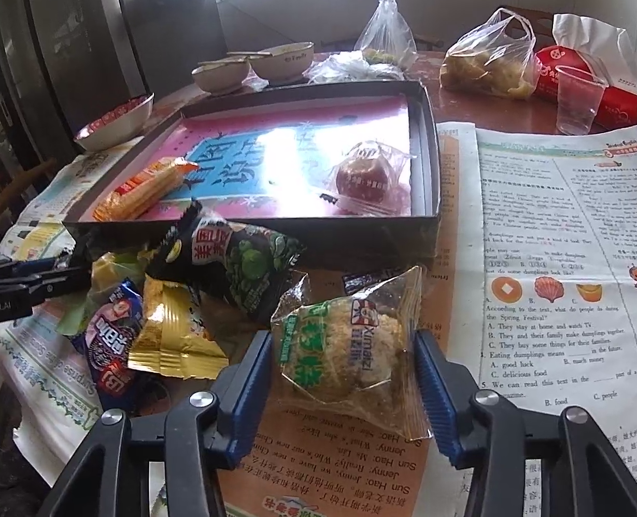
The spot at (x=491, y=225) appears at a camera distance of 7.2 in.
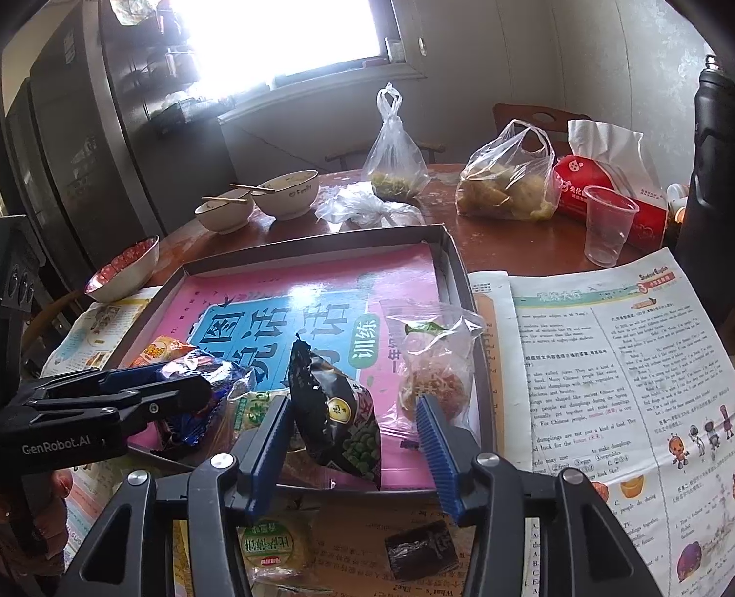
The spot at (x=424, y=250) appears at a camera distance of 10.5 in.
